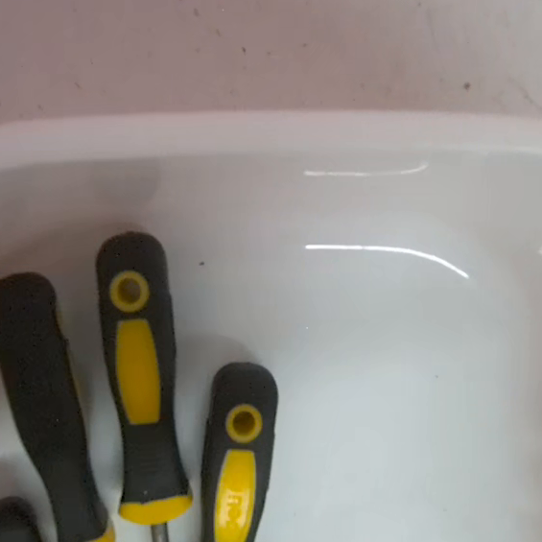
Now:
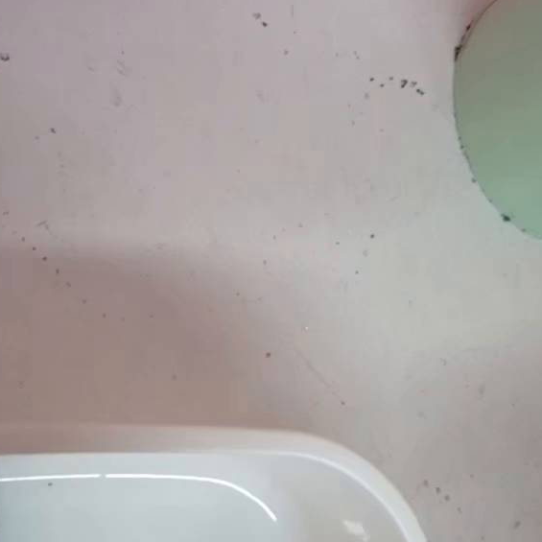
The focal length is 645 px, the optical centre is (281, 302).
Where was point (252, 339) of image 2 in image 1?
[443, 64]
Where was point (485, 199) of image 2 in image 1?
out of view
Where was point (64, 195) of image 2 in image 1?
out of view
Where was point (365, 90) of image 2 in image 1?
out of view
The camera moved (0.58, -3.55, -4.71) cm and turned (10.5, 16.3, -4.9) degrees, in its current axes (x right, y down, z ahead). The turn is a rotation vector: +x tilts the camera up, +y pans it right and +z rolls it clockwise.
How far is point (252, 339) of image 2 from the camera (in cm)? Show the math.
In image 1: (443, 64)
Lens distortion: small, but non-square pixels can throw off triangulation
Depth by eye ≈ 22.4 cm
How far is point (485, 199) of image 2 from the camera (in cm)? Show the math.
In image 1: out of view, so can't triangulate
Depth by eye ≈ 27.1 cm
